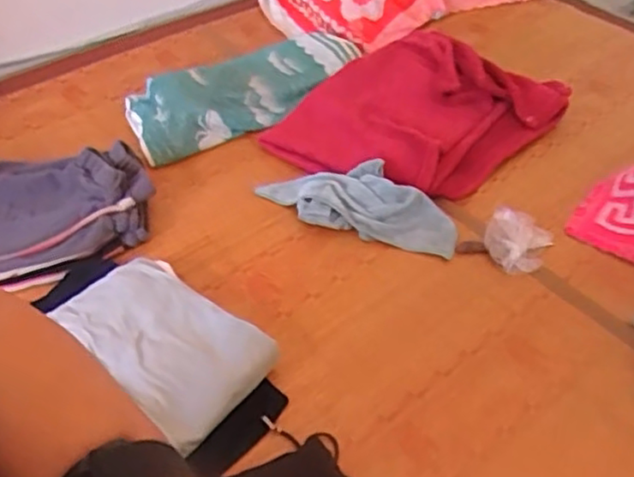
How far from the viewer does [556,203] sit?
1041mm

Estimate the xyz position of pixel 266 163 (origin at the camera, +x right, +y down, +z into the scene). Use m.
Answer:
(-0.084, -0.125, 1.112)

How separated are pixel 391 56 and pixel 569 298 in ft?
1.956

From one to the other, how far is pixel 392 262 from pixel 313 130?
0.301m

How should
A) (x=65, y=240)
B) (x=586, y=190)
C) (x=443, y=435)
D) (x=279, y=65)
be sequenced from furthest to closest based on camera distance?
(x=279, y=65), (x=586, y=190), (x=65, y=240), (x=443, y=435)

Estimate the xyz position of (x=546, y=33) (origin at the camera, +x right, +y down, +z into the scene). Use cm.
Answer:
(47.0, -41.9, 136.3)

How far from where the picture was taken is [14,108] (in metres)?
1.210

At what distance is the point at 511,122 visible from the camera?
1.126 m

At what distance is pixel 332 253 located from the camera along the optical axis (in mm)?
962

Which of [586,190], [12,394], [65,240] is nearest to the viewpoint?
[12,394]

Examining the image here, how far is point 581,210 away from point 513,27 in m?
0.544

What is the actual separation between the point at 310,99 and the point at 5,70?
57.3 cm

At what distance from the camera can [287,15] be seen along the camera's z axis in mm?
1447

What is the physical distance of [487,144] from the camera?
1.105 m

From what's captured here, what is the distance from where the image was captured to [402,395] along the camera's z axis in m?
0.808

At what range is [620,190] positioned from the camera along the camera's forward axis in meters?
1.004

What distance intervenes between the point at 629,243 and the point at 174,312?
25.42 inches

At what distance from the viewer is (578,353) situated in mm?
843

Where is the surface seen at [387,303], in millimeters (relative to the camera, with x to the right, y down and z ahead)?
(96, 88, 904)

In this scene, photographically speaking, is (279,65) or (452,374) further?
(279,65)

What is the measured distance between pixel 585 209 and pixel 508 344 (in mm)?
294

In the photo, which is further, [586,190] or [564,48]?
[564,48]

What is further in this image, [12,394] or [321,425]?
[321,425]
